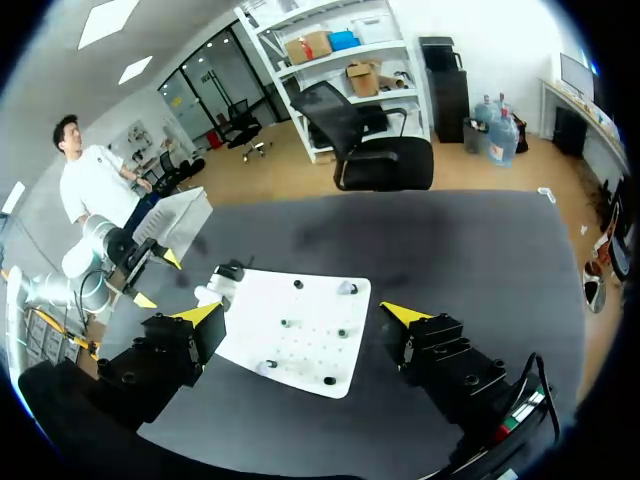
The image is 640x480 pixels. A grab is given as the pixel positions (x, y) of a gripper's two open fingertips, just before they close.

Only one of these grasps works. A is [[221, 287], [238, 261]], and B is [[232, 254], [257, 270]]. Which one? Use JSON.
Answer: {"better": "A", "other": "misses"}

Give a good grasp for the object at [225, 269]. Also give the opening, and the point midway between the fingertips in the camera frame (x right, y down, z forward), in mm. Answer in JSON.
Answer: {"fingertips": [[227, 284], [237, 264]], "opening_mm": 43, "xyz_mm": [-138, 75, 363]}

